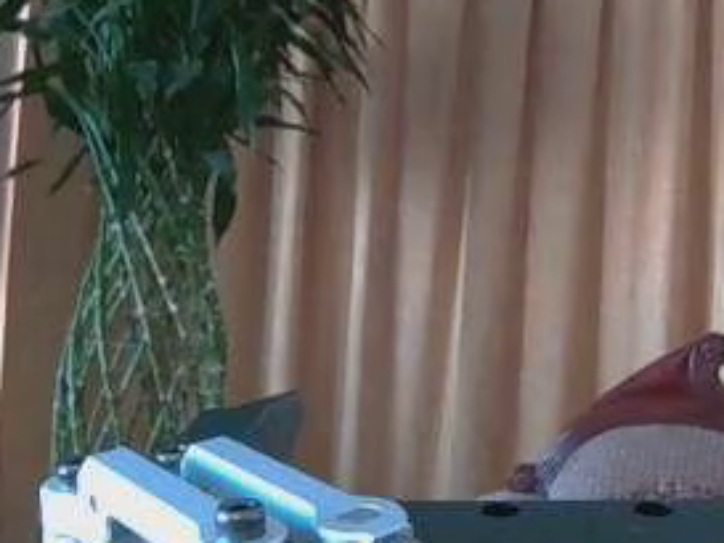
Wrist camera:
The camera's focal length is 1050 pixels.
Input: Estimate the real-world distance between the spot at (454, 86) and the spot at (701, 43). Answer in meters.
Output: 0.6
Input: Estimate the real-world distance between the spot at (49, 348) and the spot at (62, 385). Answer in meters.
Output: 0.9
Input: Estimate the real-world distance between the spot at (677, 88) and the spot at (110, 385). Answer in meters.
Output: 1.4
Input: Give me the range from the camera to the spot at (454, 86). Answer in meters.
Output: 2.5
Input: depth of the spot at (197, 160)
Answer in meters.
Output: 1.9
